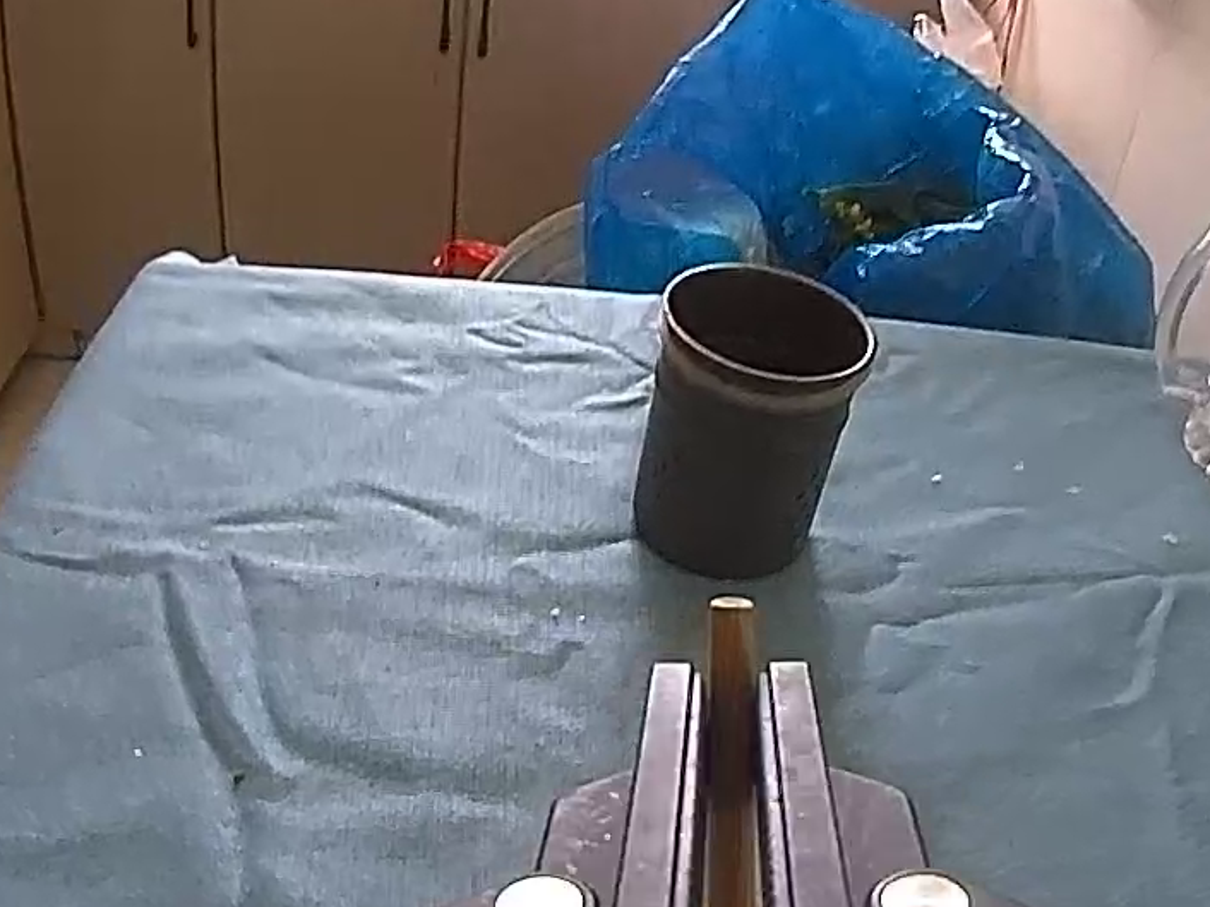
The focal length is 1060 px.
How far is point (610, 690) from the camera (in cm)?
36.2
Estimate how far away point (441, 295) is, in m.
0.543
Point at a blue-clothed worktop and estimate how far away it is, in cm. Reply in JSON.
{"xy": [227, 648], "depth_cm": 33.6}
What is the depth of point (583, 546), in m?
0.418
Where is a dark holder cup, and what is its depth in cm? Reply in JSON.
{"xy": [751, 415], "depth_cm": 37.1}
